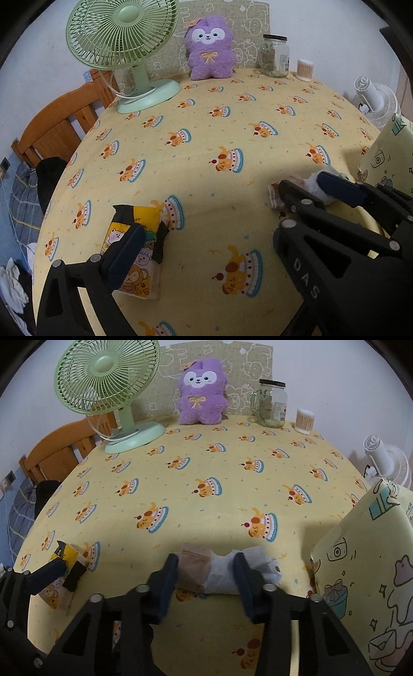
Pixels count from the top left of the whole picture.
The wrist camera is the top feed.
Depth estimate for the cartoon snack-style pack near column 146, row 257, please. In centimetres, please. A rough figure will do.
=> 10
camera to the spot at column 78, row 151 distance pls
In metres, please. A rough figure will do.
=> 0.24
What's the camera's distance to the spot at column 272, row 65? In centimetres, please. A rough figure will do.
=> 35
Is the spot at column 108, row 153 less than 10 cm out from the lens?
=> no
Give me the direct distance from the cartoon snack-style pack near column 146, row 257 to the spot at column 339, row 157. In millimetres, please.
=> 243
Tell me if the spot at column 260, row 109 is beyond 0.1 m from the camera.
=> yes
